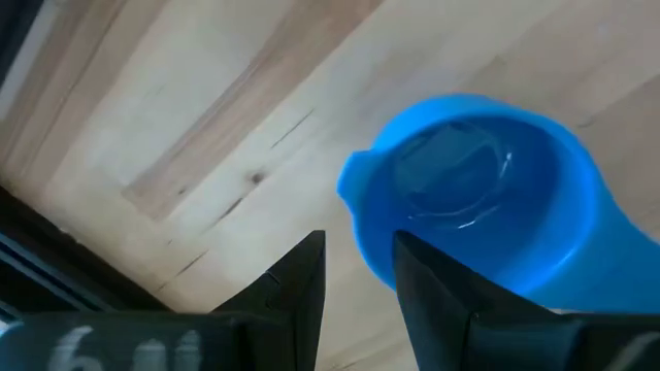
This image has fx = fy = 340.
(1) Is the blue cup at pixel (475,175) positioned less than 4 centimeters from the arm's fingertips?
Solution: no
